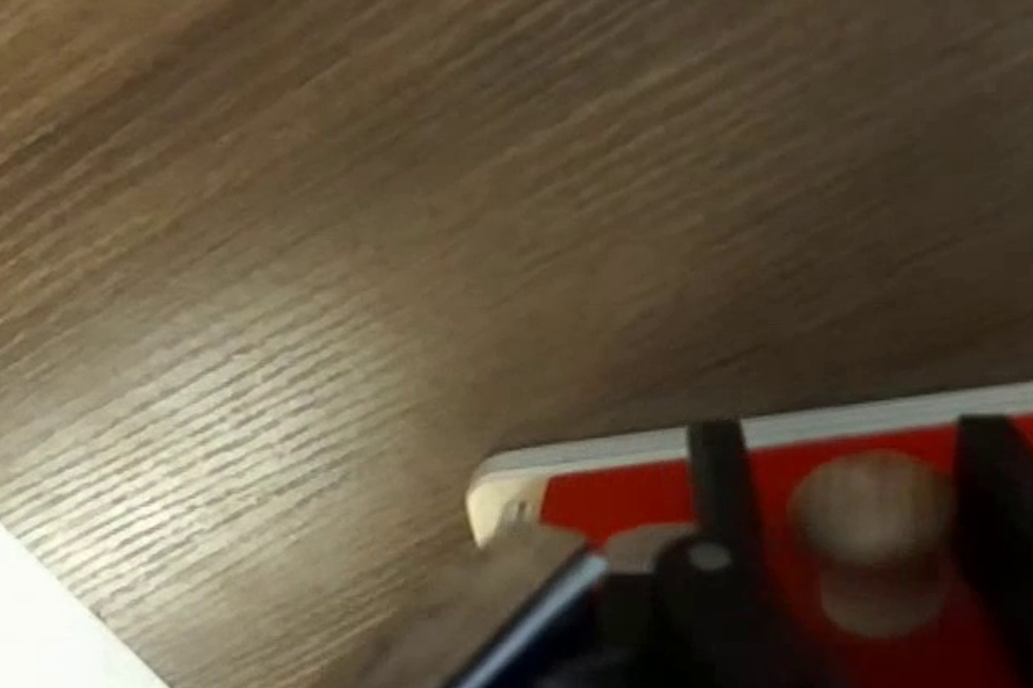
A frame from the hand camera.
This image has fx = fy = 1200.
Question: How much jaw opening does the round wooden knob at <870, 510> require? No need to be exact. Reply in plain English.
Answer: 2cm wide.

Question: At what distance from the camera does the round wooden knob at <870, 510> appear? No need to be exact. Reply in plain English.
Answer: It's about 17cm away.

